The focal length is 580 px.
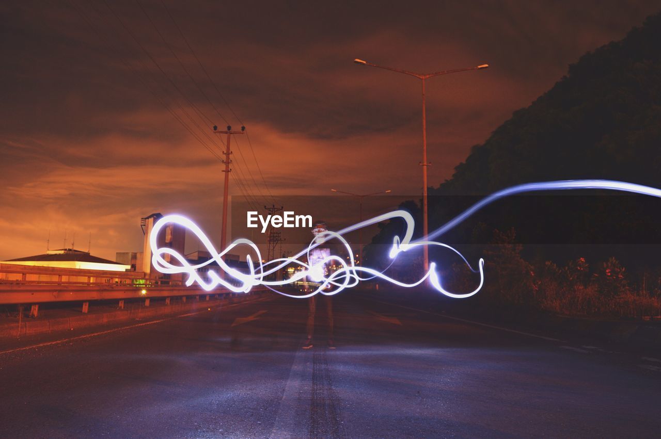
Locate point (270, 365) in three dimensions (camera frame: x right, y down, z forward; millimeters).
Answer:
(-1045, 2539, 10117)

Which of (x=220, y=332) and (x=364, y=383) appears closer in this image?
(x=364, y=383)

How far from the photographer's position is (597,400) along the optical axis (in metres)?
7.46

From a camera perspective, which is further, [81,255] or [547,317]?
[81,255]

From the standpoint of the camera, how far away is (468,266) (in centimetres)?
3641

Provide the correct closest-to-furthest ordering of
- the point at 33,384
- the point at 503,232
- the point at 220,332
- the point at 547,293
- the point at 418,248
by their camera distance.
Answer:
the point at 33,384
the point at 220,332
the point at 547,293
the point at 503,232
the point at 418,248

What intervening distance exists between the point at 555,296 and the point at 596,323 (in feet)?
23.7

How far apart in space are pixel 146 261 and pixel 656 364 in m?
39.6

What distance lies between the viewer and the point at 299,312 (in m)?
27.1

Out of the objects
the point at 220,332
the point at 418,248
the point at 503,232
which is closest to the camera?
the point at 220,332

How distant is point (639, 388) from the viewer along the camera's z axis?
328 inches

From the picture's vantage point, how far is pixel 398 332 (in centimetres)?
1680

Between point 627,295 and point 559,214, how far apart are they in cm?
1922

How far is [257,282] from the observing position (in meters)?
36.2

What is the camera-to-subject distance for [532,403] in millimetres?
7277

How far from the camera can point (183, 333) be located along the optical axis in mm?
15492

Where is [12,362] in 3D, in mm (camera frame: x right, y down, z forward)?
(-5326, 2402, 9742)

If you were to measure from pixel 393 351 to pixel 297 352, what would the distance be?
80.9 inches

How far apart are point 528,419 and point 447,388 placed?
72.9 inches

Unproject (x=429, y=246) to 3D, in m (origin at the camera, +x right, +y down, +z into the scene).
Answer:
(12.64, 3.48, 74.06)

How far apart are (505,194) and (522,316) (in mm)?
22931

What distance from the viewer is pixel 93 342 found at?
12859 millimetres

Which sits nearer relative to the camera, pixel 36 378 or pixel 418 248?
pixel 36 378
